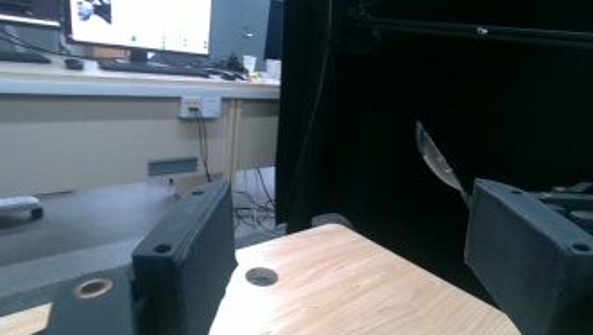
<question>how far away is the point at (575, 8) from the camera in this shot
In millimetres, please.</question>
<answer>1039 millimetres or so.</answer>
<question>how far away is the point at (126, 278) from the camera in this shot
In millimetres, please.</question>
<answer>67 millimetres or so.</answer>
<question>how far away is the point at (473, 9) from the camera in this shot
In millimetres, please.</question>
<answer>1246 millimetres or so.</answer>
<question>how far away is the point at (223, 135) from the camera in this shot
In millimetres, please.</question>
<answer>1724 millimetres or so.</answer>
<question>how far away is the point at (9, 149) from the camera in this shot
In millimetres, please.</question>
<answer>1262 millimetres or so.</answer>
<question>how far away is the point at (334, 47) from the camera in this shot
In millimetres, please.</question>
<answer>1515 millimetres or so.</answer>
